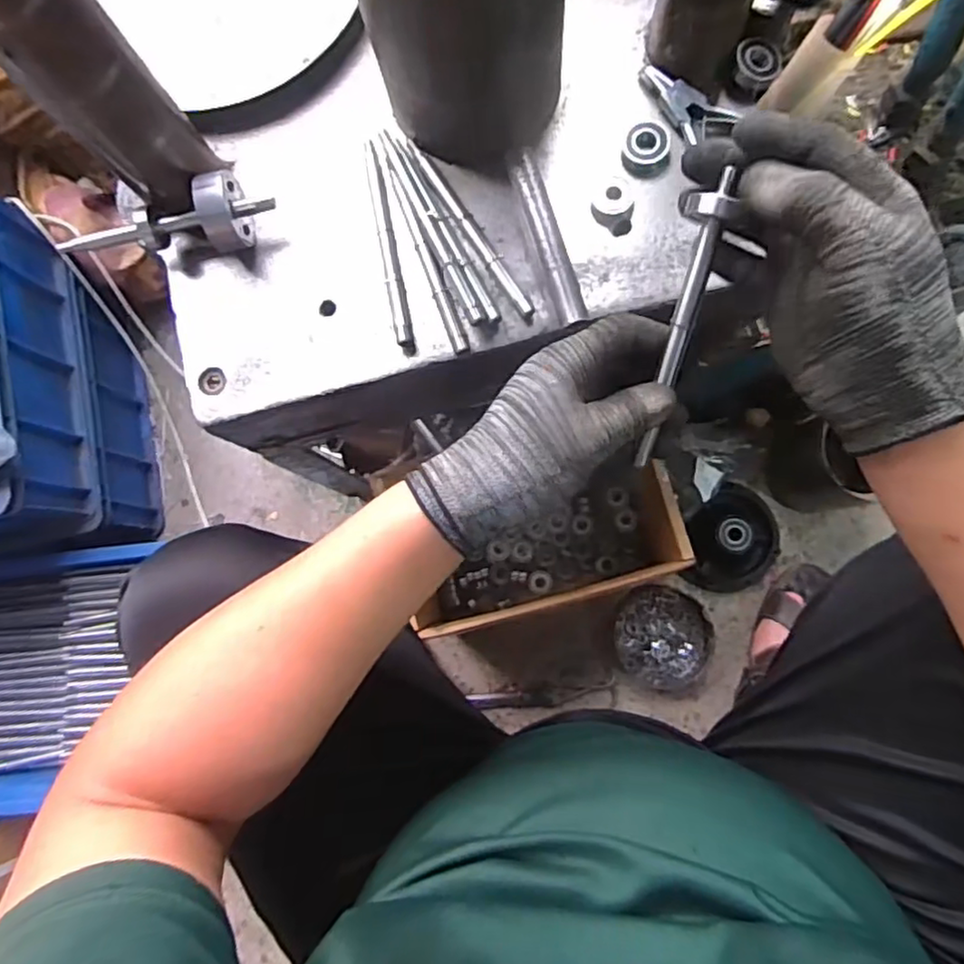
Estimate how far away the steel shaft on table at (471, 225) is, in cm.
47.5
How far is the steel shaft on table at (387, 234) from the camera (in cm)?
47.9
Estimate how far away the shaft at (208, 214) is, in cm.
47.4
